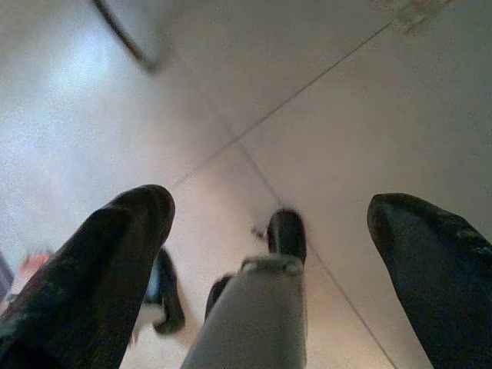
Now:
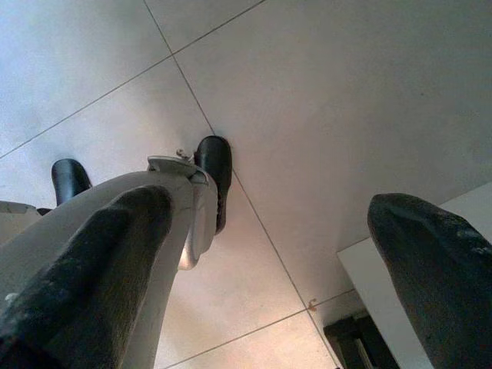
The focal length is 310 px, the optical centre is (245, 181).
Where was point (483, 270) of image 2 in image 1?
on the gripper
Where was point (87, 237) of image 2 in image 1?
on the gripper
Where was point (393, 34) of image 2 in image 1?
[452, 89]
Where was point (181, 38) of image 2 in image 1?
[243, 124]
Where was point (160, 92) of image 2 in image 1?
[228, 175]
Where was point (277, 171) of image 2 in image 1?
[352, 237]
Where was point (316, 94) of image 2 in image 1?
[381, 156]
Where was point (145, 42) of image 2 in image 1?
[211, 132]
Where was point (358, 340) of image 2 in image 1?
out of view
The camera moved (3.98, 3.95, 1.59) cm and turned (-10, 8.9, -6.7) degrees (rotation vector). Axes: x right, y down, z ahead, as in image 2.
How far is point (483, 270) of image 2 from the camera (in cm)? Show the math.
Match in image 1: it moves with the camera, so can't triangulate
Estimated depth: about 5.9 cm
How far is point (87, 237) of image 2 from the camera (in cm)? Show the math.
Match in image 1: it moves with the camera, so can't triangulate
Estimated depth: about 6.6 cm
